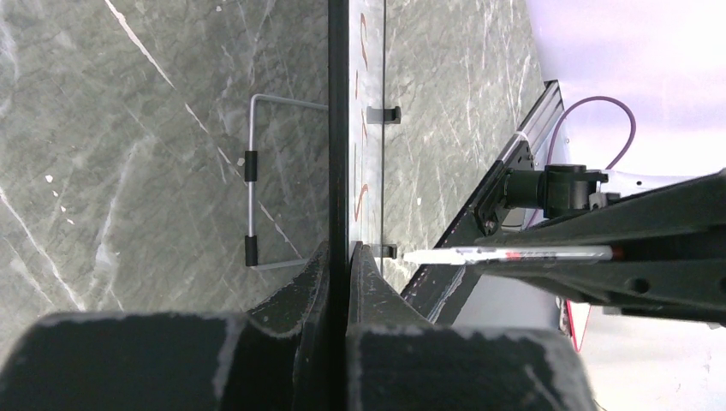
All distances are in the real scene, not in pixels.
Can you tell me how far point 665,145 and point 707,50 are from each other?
188mm

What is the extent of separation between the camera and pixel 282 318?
0.074 metres

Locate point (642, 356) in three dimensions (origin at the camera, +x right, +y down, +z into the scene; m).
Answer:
(0.723, 0.383, 0.941)

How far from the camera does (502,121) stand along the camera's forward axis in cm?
61.4

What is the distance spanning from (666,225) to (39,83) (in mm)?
357

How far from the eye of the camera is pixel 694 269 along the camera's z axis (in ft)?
0.541

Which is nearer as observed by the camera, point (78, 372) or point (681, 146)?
point (78, 372)

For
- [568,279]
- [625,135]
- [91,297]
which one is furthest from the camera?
[625,135]

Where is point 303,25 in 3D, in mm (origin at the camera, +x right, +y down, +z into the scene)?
(-55, -171, 345)

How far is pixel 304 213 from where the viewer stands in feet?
1.193

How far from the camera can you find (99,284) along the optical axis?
254mm

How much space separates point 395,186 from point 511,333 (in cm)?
41.8

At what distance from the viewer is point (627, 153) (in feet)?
2.506

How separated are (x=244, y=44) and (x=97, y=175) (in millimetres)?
152

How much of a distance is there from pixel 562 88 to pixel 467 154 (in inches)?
14.51

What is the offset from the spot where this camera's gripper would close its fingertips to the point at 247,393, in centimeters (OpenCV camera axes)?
(-0.5, 0.0, -11.4)

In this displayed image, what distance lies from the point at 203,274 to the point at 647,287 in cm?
29.6

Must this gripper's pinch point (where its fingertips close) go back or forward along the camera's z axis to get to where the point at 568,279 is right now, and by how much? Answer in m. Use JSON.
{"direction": "forward", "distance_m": 0.055}

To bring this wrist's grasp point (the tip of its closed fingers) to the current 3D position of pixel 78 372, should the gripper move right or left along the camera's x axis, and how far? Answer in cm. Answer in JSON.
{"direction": "left", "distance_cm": 1.8}

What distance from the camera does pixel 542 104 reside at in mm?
709

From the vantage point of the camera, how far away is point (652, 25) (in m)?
0.595

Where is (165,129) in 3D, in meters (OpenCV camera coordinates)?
(-0.146, -0.058, 0.274)

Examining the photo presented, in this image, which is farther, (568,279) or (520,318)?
(520,318)

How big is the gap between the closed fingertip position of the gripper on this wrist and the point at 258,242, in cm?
20.3

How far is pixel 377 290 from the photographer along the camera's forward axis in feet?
0.307

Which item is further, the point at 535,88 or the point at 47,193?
the point at 535,88

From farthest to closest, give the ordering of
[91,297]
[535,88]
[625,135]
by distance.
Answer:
1. [625,135]
2. [535,88]
3. [91,297]
